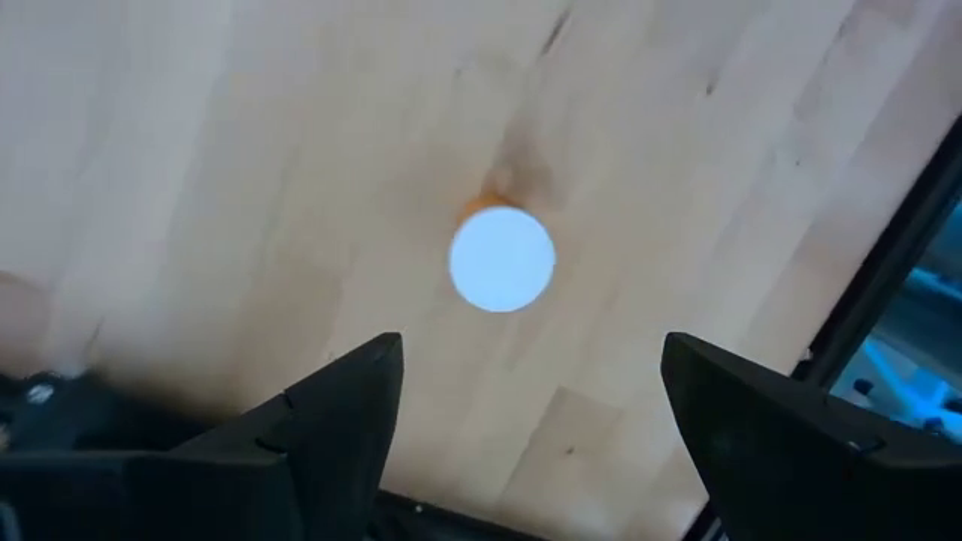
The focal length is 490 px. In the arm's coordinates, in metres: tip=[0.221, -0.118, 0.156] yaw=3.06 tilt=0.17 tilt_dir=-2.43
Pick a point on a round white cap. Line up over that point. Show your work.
Round white cap: pixel (502, 247)
Going straight down, the gripper lands at: (482, 266)
Gap right in the picture: about 0.009 m
Gap up in the picture: about 0.009 m
Picture right, in the arm's axes = (cos(yaw), sin(yaw)) = (cos(3.06), sin(3.06)) = (-0.997, 0.082)
Picture up, in the arm's axes = (-sin(yaw), cos(yaw)) = (-0.082, -0.997)
Move = gap right * picture right + gap up * picture up = 0.009 * (-0.997, 0.082) + 0.009 * (-0.082, -0.997) = (-0.010, -0.008) m
Goal = tip + move = (0.221, -0.118) + (-0.010, -0.008) = (0.211, -0.126) m
Length of the move = sqrt((-0.010)^2 + (-0.008)^2) = 0.013 m
Lined up before the move (within 0.02 m)? 0.013 < 0.02, so yes
